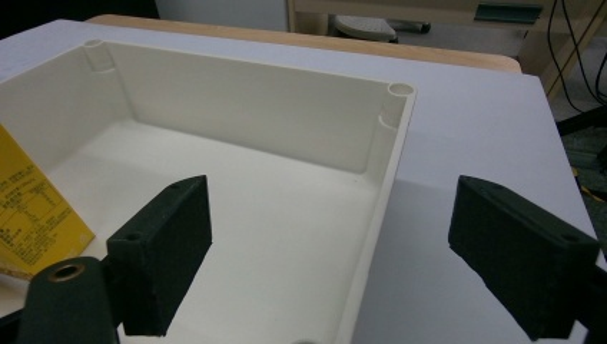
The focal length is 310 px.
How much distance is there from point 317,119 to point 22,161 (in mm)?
183

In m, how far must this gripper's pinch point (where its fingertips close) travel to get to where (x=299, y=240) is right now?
0.11

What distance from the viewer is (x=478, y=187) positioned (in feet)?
0.28

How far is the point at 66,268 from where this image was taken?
6.2 cm

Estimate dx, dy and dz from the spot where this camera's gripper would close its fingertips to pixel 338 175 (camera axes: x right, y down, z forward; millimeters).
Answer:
(20, -3, 143)

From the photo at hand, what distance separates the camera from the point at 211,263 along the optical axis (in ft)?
0.67

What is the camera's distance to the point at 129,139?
11.91 inches

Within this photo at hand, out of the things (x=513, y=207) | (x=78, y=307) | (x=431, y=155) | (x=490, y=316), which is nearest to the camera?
(x=78, y=307)

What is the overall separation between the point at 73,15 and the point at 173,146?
119.4 centimetres

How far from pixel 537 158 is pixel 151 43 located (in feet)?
1.72

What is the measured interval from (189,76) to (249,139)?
74 millimetres

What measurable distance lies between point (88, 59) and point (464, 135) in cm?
35.3

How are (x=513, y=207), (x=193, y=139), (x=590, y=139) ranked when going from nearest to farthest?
(x=513, y=207)
(x=193, y=139)
(x=590, y=139)

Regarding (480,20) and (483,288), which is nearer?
(483,288)

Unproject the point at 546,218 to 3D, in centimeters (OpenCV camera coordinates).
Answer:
(5.5, 1.1, 7.0)

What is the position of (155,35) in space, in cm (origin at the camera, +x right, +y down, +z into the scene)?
(-24.3, -22.5, 50.9)

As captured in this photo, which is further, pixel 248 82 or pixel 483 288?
pixel 248 82

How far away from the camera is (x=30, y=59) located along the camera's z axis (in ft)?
1.50

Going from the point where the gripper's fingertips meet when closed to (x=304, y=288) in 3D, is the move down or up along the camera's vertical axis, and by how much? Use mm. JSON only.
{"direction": "down", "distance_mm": 64}

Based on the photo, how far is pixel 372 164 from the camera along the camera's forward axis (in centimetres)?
24.1

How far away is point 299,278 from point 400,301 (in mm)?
61

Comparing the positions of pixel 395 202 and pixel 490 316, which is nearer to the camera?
pixel 490 316

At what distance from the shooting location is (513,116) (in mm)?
308

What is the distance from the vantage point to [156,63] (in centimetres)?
27.2

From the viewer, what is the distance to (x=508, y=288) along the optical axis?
75 mm

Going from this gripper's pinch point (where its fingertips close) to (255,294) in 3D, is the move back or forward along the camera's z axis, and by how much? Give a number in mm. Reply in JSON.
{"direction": "forward", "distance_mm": 74}

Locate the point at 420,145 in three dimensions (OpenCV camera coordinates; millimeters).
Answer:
(106, -24, 282)
